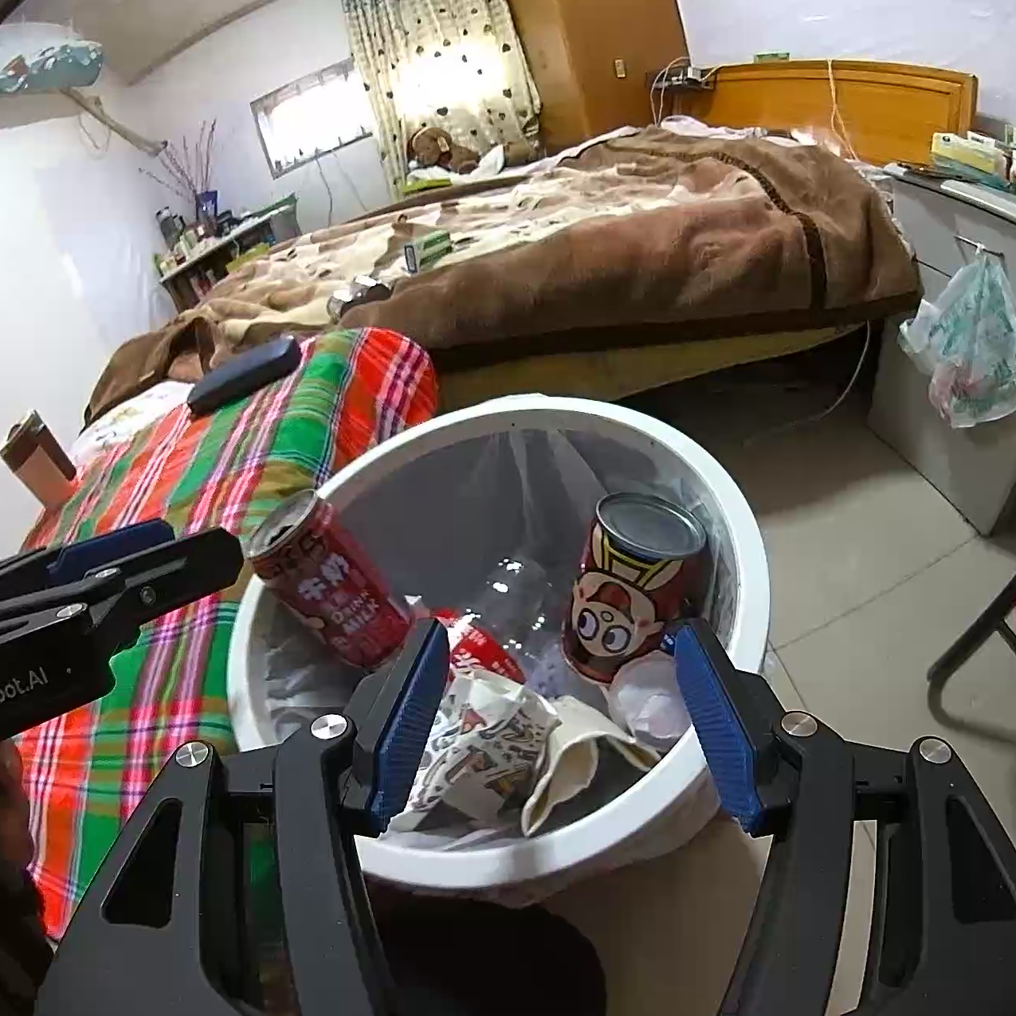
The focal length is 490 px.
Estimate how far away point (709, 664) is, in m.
0.096
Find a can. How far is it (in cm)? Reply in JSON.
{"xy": [646, 560], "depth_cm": 19.4}
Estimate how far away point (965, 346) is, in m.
0.520
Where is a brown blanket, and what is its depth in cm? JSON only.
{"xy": [646, 233], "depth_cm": 64.4}
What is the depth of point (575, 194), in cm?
104.8
